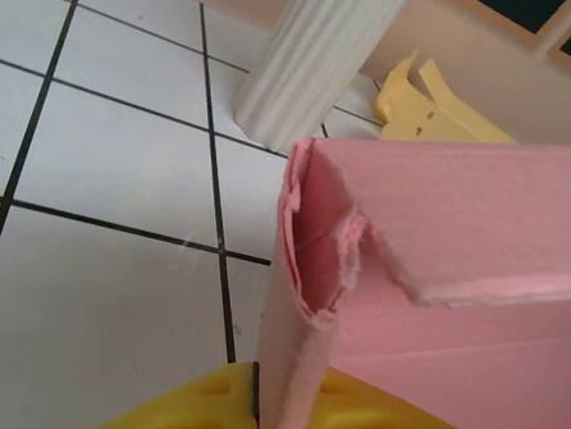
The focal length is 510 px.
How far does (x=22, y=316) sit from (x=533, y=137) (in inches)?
26.99

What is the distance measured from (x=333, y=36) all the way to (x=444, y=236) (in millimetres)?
249

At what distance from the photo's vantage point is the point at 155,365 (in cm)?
19.2

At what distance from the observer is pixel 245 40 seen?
0.45 m

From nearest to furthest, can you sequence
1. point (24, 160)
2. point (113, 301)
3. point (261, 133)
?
point (113, 301) → point (24, 160) → point (261, 133)

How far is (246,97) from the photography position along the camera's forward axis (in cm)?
33.2

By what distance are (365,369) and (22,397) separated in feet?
0.37

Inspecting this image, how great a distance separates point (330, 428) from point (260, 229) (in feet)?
0.69

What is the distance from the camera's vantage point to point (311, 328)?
0.05 metres

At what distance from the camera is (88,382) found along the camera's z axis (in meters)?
0.17

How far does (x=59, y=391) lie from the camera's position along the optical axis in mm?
167

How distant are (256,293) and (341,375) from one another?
160mm

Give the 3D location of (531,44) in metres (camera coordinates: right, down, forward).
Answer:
(0.286, -0.198, 0.591)

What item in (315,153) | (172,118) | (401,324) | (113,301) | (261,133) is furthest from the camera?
(261,133)

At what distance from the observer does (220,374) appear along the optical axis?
8.6 cm

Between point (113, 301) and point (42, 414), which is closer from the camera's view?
point (42, 414)

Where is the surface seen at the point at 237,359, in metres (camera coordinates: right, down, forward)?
(-0.020, 0.061, 0.213)

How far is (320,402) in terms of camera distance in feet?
0.24

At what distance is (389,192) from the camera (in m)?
0.07

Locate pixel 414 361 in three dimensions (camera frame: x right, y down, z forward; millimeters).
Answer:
(32, 36, 127)

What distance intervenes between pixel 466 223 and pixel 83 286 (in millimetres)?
172

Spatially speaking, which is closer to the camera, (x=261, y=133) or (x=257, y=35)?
(x=261, y=133)

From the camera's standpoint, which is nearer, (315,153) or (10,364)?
(315,153)
